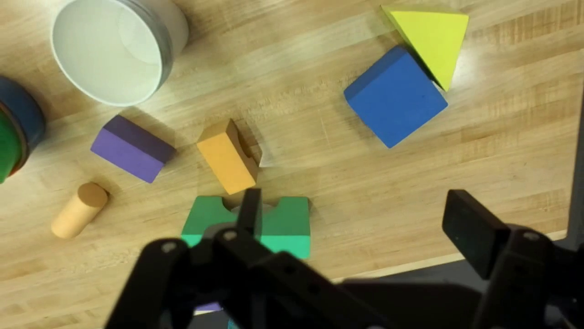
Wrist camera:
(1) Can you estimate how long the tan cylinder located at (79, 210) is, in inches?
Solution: 3.4 in
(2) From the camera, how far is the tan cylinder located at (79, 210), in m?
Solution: 0.425 m
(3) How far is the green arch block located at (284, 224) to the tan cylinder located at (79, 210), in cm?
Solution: 26.2 cm
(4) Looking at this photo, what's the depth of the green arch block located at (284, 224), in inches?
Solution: 16.1 in
